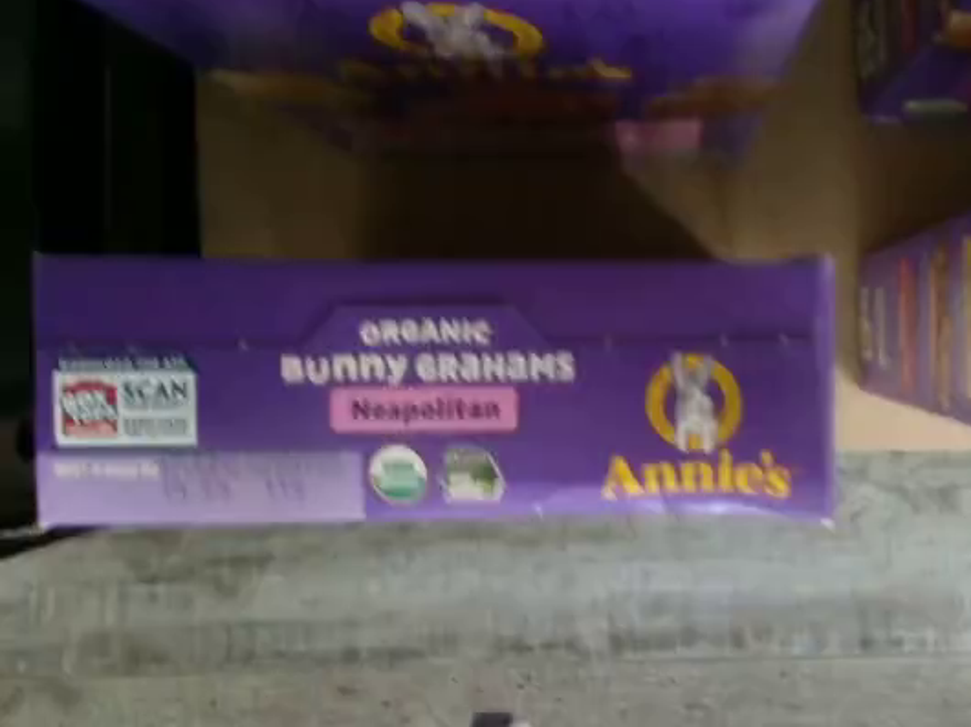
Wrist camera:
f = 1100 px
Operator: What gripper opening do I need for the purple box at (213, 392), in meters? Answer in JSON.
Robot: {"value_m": 0.043}
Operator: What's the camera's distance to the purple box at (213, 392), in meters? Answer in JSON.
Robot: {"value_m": 0.187}
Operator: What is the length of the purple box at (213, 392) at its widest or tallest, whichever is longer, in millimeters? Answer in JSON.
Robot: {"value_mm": 134}
